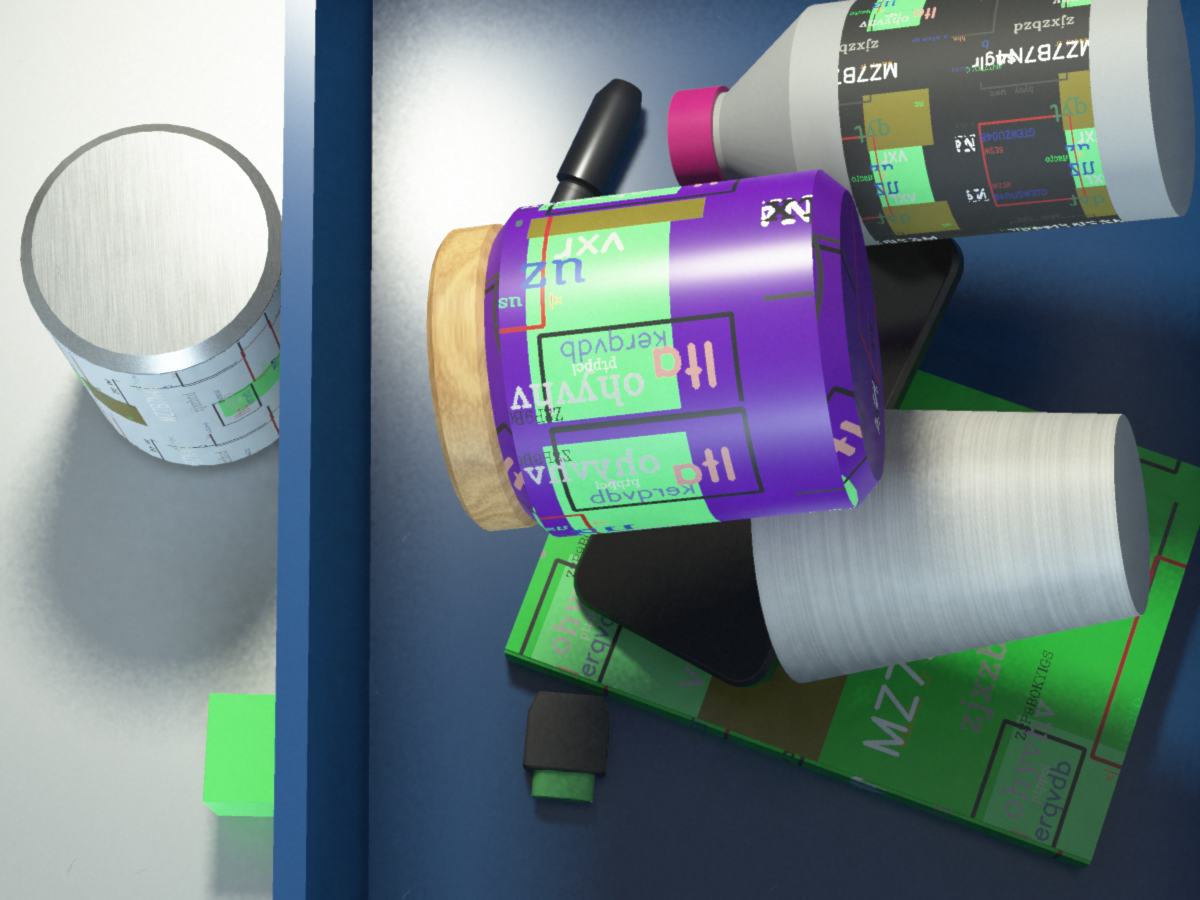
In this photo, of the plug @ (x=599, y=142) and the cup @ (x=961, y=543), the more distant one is the plug.
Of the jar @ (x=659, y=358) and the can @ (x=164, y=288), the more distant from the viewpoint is the can.
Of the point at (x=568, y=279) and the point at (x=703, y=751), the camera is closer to the point at (x=568, y=279).
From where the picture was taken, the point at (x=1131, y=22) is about 72.0 centimetres away.
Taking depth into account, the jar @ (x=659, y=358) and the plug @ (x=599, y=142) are 22.1 centimetres apart.
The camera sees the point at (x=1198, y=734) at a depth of 84.0 centimetres.
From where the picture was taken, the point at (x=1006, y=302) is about 87.6 centimetres away.
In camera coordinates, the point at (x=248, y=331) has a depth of 76.9 centimetres.
